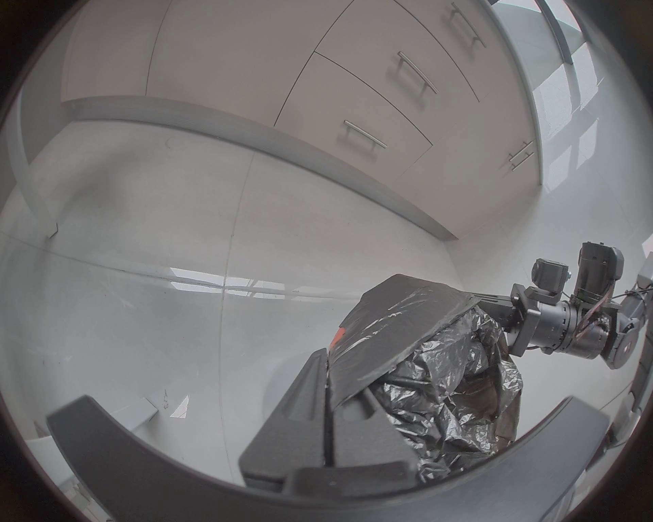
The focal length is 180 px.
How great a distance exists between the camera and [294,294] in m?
0.337

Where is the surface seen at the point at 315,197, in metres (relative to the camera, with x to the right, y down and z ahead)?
(-0.033, -0.196, 0.525)

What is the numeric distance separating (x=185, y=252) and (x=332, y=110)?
1.551 ft

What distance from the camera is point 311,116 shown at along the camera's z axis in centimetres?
38.0

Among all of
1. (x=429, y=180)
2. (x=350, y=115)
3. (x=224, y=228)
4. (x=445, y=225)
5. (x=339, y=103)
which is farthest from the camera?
(x=445, y=225)

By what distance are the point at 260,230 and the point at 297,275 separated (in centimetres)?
12.6

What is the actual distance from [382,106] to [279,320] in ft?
1.876

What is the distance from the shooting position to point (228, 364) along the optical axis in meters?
0.216

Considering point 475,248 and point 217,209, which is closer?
point 217,209

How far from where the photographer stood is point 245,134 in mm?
432

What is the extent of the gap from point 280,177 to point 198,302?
0.410m

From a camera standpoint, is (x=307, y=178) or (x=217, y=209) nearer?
(x=217, y=209)

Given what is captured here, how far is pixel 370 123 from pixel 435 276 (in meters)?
0.701

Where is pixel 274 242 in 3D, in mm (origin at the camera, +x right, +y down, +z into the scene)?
(-110, -41, 370)

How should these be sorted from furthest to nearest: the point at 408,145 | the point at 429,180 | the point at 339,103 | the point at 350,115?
the point at 429,180, the point at 408,145, the point at 350,115, the point at 339,103

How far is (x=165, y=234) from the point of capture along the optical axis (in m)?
0.245

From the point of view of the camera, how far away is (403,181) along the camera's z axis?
0.599 meters

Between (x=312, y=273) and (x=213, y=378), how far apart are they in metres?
0.269

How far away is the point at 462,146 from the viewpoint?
17.70 inches

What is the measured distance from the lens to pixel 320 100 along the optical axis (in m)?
0.343

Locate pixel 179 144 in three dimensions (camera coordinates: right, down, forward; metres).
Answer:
(-0.401, -0.320, 0.337)

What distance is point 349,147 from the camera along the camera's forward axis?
1.552ft

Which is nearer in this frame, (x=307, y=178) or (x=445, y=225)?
(x=307, y=178)
